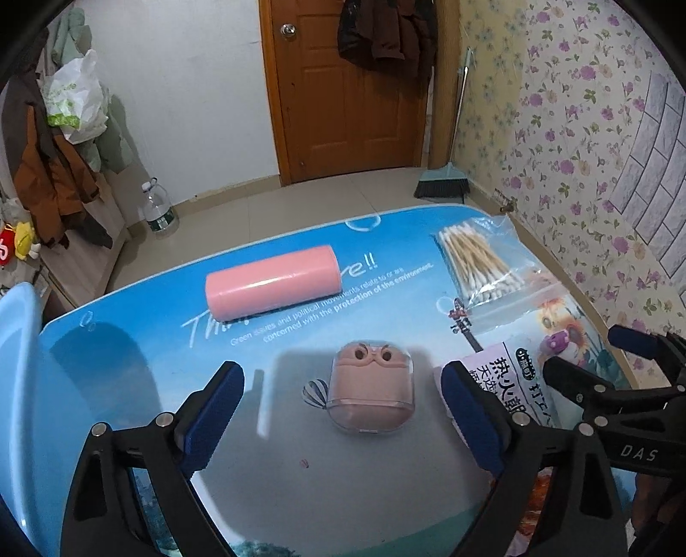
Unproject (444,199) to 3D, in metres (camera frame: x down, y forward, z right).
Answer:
(-0.476, 1.251, 0.535)

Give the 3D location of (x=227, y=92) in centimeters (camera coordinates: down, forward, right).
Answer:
(-94.2, 90.4, -54.9)

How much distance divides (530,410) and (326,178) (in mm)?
1528

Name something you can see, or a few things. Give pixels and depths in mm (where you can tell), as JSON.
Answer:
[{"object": "clear cover", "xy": [371, 394]}, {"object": "table", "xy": [129, 364], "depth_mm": 143}, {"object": "pink cylindrical roll", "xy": [272, 283], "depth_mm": 158}]

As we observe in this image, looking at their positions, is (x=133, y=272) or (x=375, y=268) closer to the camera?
(x=375, y=268)

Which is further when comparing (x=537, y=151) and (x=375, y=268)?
(x=537, y=151)

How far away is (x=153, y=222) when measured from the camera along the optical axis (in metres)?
1.082

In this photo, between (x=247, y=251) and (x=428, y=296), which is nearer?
(x=428, y=296)

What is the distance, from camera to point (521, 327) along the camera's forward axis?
156mm

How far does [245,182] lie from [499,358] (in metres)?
1.471

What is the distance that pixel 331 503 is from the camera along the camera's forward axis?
0.095 metres

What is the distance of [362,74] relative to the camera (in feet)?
3.334

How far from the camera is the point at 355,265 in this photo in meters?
0.201

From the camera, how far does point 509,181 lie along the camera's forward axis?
39.29 inches

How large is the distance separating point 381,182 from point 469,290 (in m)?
1.375

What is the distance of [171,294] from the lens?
0.187 metres

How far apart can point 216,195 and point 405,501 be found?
1.526 m

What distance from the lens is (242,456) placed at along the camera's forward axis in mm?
110
